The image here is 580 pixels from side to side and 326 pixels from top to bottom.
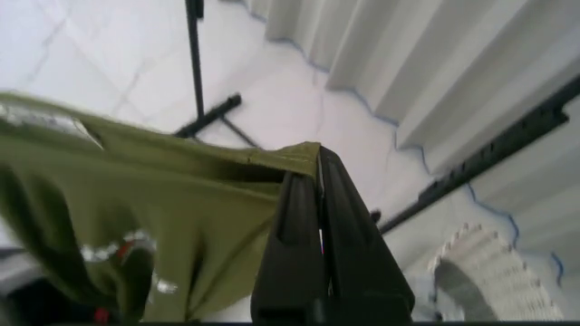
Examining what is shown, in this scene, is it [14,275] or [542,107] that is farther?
[14,275]

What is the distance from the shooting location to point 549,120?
37.8 cm

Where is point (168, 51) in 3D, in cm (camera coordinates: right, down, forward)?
(-53.1, -50.4, 131.2)

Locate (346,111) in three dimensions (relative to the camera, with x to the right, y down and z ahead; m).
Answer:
(0.271, -0.232, 1.323)

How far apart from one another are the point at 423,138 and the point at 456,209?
31.4cm

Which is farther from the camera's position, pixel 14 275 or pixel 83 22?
pixel 83 22

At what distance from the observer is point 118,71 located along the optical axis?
1204 mm

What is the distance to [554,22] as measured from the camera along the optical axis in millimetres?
749

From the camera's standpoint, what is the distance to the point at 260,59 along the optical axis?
139.3cm

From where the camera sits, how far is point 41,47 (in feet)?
3.93

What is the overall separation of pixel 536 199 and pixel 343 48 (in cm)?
91.2

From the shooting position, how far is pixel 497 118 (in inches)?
36.15

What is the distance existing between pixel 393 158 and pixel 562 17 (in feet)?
2.17

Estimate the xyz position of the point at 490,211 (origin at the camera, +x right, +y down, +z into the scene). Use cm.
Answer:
(82.9, 19.6, 117.8)

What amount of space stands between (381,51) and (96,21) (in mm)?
1274

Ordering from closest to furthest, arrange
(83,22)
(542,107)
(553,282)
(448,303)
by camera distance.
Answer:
(542,107)
(448,303)
(553,282)
(83,22)

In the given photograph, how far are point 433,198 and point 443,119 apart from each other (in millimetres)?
623

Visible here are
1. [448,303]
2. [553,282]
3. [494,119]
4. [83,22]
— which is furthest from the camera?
[83,22]

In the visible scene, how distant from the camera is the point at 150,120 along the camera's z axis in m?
1.11

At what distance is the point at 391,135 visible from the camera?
130.0 cm

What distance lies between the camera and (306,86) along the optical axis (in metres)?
1.36

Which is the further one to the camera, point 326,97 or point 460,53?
point 326,97

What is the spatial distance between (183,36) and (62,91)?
0.56m
